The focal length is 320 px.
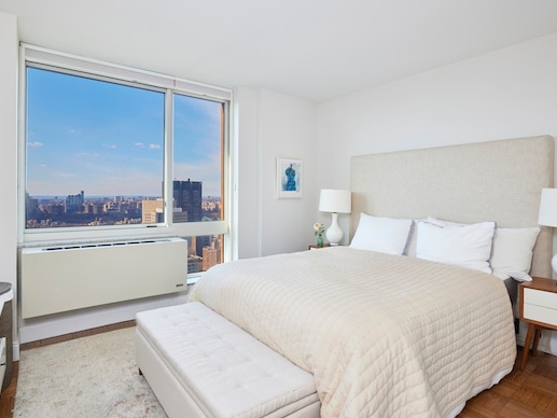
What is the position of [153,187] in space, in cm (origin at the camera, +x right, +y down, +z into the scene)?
(-144, -24, 363)

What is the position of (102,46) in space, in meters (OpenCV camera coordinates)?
(-1.58, -1.45, 2.81)

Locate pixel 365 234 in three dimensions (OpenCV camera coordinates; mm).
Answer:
(924, 270, 3424)

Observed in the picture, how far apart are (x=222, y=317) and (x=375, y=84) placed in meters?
3.15

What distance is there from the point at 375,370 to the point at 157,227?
2.92 m

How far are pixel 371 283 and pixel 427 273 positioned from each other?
55 cm

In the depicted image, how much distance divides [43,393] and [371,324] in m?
2.05

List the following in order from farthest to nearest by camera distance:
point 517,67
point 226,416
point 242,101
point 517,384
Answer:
point 242,101 → point 517,67 → point 517,384 → point 226,416

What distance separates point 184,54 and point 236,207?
1777 millimetres

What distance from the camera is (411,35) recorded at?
2632mm

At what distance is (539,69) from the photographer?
2688mm

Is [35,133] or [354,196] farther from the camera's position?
[354,196]

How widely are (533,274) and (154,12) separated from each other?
3.54 metres

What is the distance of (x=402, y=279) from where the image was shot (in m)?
2.14

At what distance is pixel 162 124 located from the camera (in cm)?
367

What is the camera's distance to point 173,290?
341 centimetres

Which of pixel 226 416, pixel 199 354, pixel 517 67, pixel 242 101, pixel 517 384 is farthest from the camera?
pixel 242 101

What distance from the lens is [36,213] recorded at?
116 inches

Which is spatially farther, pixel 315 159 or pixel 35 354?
pixel 315 159

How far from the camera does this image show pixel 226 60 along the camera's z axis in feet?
10.3

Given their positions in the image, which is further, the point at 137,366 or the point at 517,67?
the point at 517,67

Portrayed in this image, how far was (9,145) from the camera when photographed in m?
2.32

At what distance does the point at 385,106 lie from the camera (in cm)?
376
